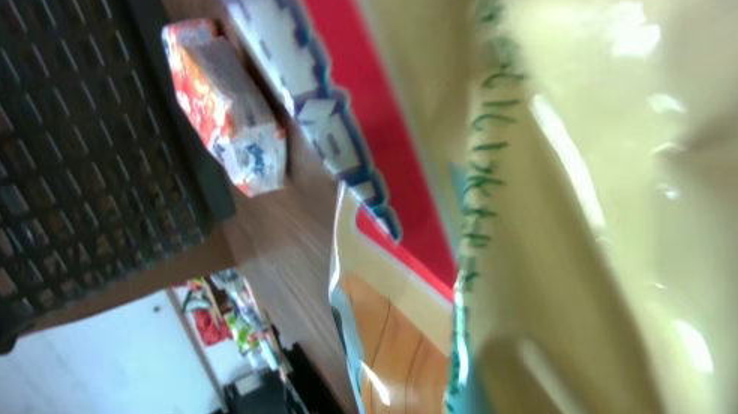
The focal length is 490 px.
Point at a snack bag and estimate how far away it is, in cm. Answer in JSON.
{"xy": [222, 104], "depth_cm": 23.7}
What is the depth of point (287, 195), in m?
0.30
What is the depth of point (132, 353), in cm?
226.5
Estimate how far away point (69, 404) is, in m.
2.21
